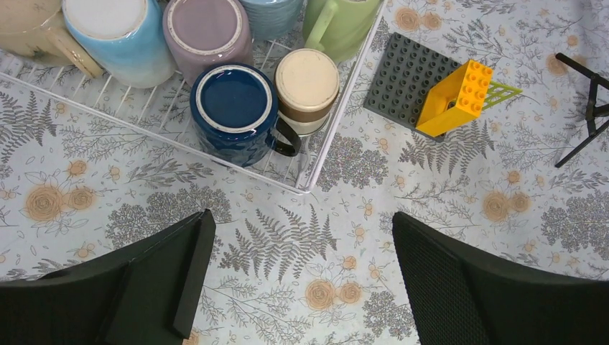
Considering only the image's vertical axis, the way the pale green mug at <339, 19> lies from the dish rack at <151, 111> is up.
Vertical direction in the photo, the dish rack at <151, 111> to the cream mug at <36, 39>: up.
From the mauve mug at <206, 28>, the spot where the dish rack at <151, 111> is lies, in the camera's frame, 110 millimetres left, 56 millimetres down and 112 millimetres forward.
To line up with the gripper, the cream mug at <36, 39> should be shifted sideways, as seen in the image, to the right.
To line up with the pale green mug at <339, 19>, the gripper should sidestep right.
